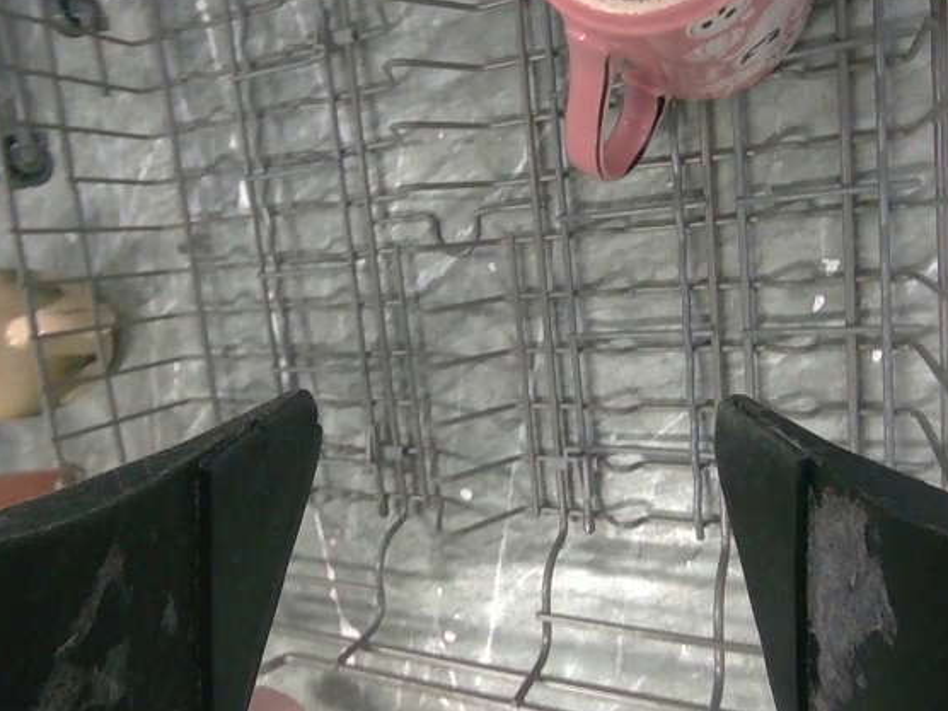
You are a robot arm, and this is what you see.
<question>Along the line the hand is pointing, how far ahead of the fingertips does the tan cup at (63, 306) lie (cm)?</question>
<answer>Looks like 19.5 cm.</answer>
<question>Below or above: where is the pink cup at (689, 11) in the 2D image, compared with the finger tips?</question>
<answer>The pink cup at (689, 11) appears above the finger tips in the 2D image.</answer>
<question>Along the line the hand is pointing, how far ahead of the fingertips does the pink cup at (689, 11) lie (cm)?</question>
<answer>Looks like 9.7 cm.</answer>
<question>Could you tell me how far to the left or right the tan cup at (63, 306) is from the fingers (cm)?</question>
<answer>About 30.1 cm to the left.</answer>
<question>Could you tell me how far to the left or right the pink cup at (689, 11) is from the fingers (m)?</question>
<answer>About 0.042 m to the right, I think.</answer>
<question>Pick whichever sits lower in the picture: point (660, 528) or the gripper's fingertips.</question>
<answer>In the picture, point (660, 528) appears lower than the gripper's fingertips.</answer>
